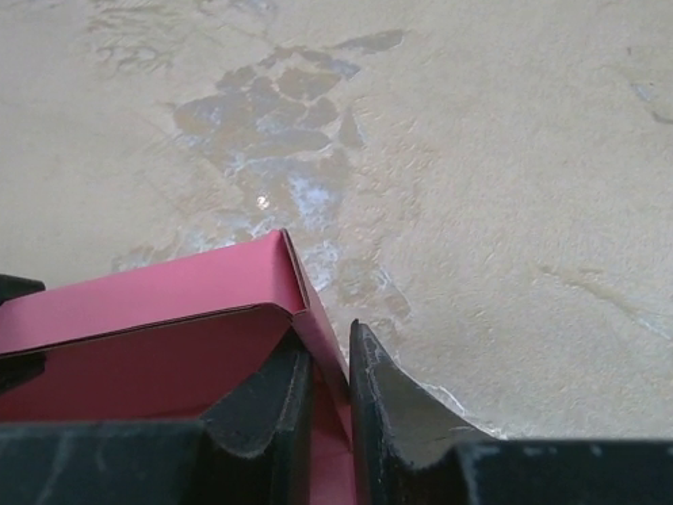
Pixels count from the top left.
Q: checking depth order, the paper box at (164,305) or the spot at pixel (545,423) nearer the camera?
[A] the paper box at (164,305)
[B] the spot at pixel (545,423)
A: [A]
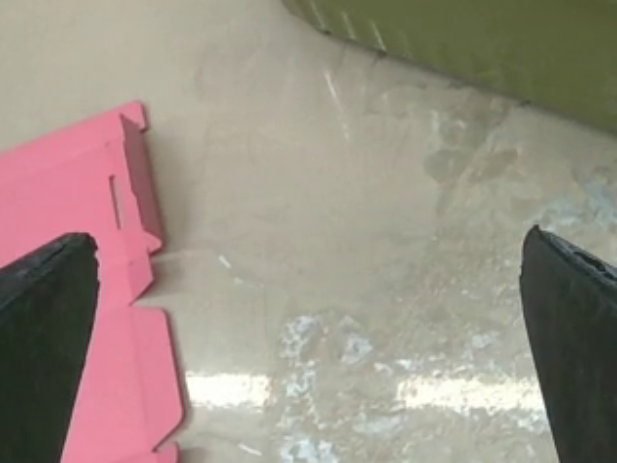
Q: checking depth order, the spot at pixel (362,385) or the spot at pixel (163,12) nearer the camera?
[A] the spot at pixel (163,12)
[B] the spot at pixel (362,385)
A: [B]
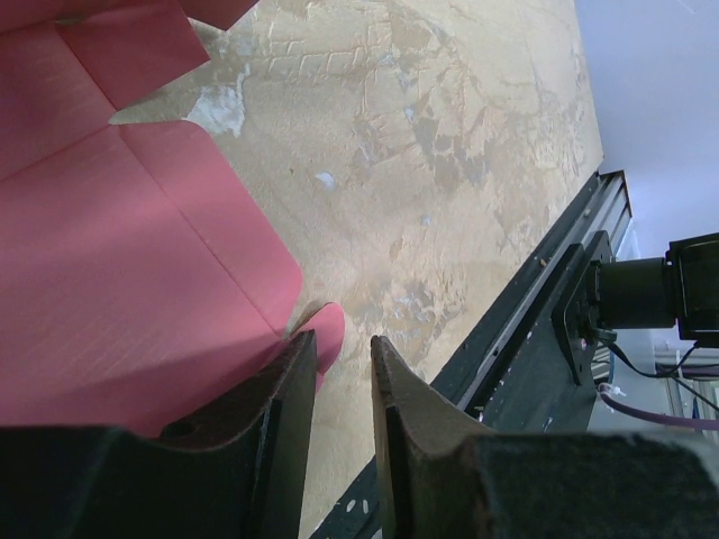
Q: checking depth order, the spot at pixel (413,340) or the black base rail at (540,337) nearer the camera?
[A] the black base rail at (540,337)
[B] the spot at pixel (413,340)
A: [B]
